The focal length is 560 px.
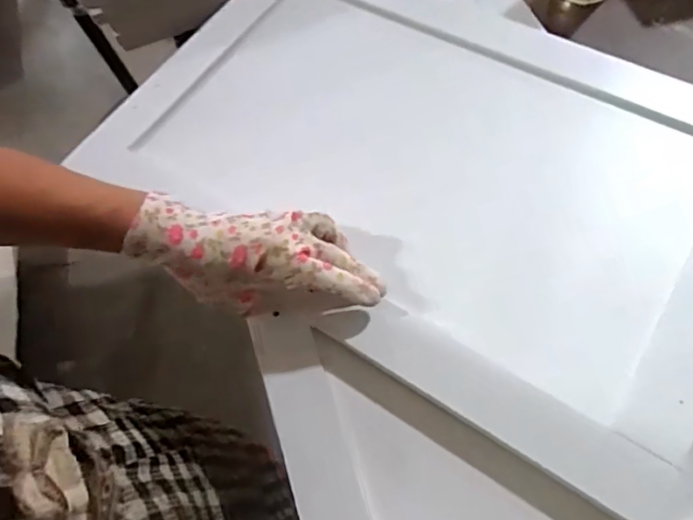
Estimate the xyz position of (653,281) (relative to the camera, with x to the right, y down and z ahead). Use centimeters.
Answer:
(22.7, 1.6, 40.7)

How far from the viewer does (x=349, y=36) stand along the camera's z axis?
56.2 cm

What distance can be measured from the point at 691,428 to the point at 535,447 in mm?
100

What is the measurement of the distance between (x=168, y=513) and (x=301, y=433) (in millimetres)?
100

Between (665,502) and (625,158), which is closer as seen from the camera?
(665,502)

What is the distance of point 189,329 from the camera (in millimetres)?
1344

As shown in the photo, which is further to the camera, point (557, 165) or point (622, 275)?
point (557, 165)

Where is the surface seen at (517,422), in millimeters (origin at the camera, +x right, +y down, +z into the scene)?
(117, 110, 386)

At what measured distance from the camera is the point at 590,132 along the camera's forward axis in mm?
473

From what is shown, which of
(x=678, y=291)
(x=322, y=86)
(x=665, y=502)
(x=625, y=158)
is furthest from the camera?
(x=322, y=86)

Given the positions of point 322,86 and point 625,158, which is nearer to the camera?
point 625,158

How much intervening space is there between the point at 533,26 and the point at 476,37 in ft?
0.178

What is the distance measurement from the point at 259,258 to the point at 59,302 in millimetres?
1205

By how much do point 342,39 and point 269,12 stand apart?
87mm

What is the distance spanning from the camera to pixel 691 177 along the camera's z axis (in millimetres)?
433

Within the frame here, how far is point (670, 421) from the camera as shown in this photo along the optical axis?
364 millimetres

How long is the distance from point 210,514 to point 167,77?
0.392 meters

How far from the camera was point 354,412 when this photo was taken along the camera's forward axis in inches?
16.40

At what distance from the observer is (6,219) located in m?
0.364

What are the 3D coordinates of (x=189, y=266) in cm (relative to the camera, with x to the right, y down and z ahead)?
(-10.4, 0.4, 38.3)

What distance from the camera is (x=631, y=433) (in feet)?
1.201

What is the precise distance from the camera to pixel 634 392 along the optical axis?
374mm

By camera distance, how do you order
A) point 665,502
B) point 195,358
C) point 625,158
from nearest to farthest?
point 665,502 → point 625,158 → point 195,358
